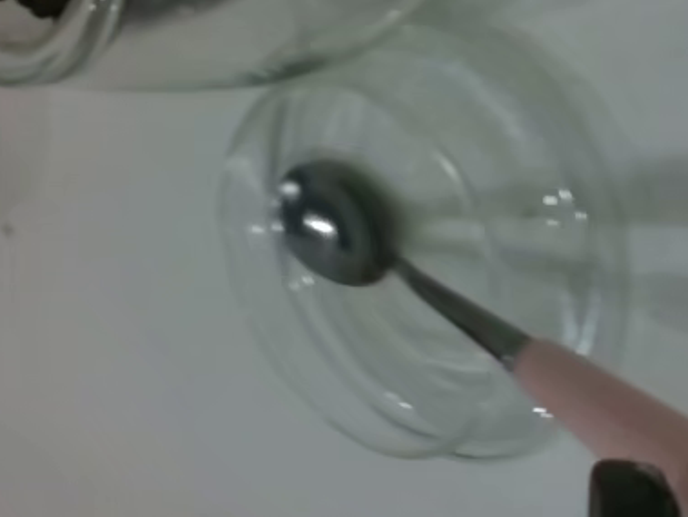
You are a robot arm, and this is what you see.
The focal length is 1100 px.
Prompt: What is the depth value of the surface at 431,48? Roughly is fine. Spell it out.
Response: twenty-one centimetres

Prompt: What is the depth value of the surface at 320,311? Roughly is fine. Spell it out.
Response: twenty-six centimetres

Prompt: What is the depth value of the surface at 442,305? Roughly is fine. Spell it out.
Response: twenty-two centimetres

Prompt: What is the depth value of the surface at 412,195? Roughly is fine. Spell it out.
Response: twenty-three centimetres

